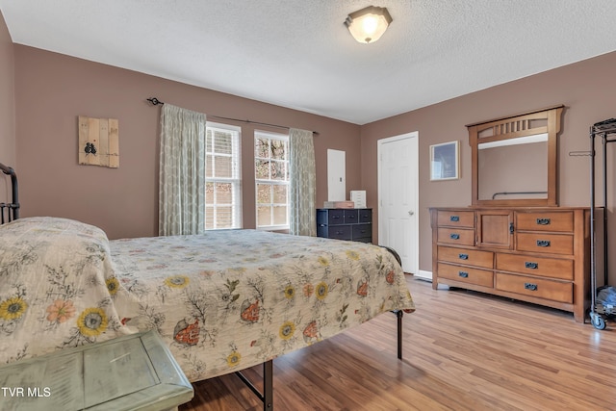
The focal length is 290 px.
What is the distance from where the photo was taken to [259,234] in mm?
2916

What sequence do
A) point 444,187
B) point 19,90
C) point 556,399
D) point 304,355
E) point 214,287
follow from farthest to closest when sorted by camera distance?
1. point 444,187
2. point 19,90
3. point 304,355
4. point 556,399
5. point 214,287

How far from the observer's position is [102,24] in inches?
88.7

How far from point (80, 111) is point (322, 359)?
3049 millimetres

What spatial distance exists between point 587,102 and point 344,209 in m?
2.86

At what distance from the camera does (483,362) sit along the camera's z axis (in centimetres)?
191

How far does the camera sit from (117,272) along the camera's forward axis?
121 centimetres

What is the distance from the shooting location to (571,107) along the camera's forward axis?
2.98 metres

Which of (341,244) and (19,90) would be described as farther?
(19,90)

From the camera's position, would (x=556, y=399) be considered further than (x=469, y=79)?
No

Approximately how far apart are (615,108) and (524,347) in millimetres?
2405

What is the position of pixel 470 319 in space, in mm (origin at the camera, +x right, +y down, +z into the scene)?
(1468, 1028, 2658)

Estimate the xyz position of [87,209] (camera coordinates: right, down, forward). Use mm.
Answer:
(-2094, 36, 2783)

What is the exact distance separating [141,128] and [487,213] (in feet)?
12.4

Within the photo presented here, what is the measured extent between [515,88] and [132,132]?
13.9 ft

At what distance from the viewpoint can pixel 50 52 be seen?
263 cm

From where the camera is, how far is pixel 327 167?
15.4ft

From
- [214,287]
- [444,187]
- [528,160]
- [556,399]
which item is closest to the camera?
[214,287]

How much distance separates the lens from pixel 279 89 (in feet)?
11.5

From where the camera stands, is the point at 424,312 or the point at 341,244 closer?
the point at 341,244

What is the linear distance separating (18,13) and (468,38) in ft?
11.4

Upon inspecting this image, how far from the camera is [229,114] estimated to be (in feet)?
12.0

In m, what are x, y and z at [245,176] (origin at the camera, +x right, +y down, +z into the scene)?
(-0.81, -0.37, 3.81)
